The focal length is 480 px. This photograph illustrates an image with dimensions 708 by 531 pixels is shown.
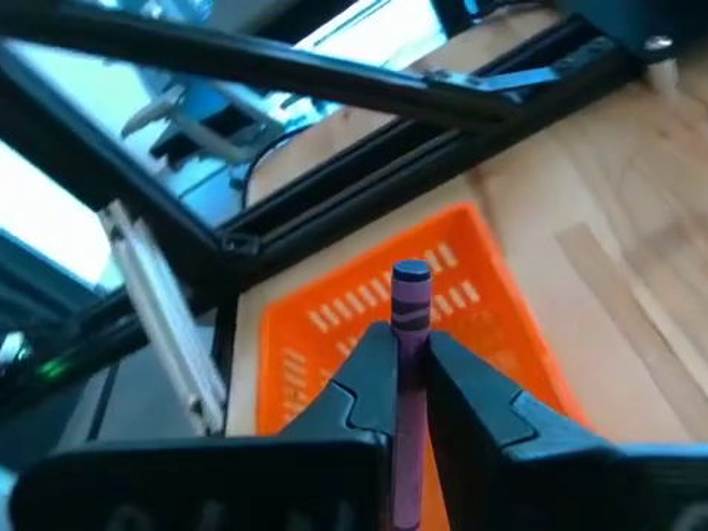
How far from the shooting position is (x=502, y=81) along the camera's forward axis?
27.7 centimetres

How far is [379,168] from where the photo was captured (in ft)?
1.15

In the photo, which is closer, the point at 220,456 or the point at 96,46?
the point at 220,456

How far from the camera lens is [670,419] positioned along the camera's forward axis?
162 millimetres

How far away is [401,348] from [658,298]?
0.15 meters

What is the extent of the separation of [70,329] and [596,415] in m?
0.42

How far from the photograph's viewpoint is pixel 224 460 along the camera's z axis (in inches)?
1.40

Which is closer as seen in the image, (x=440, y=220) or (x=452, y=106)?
(x=440, y=220)

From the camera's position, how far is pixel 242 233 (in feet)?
1.22

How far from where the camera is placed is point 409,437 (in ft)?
0.33

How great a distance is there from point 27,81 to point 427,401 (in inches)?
10.65

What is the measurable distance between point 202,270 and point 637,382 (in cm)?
26.9

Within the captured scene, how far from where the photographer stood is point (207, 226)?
339 mm

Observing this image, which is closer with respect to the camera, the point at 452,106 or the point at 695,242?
the point at 695,242

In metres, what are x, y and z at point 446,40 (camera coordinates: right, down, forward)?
(0.084, -0.204, 0.429)

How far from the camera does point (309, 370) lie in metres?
0.23

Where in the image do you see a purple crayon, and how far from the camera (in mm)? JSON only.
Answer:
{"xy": [409, 319], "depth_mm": 97}

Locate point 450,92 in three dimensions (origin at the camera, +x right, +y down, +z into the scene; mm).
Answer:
(55, -98, 267)
